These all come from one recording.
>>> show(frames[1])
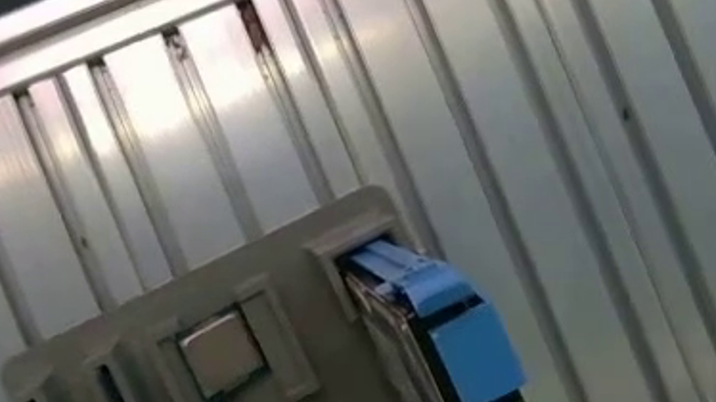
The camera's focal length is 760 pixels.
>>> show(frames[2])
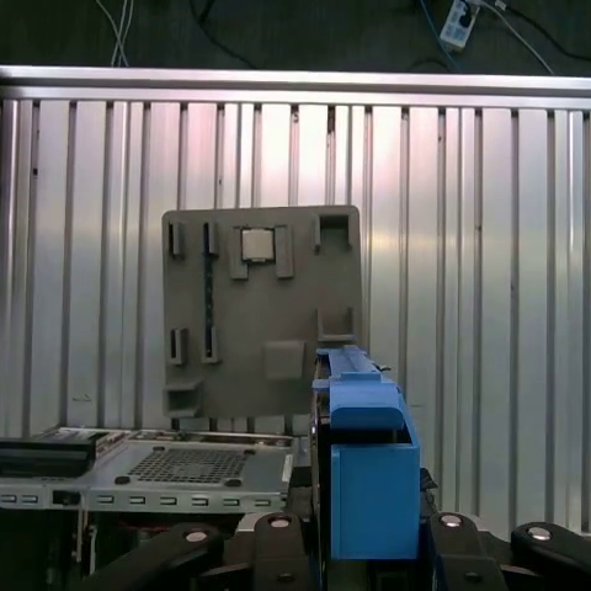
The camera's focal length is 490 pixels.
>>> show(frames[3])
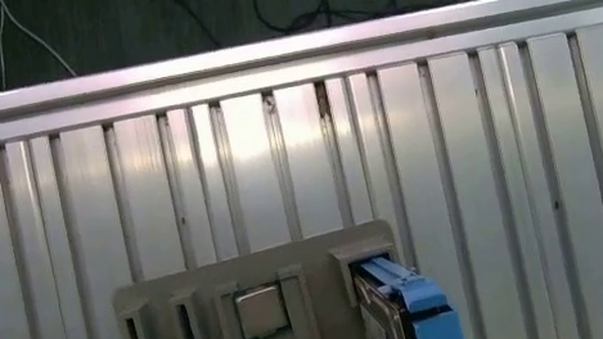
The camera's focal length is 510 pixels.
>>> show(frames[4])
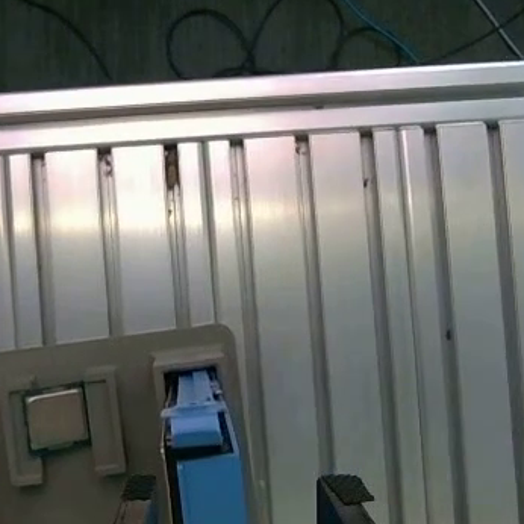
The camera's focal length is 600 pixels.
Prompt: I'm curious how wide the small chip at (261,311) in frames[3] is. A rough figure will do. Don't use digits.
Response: three centimetres

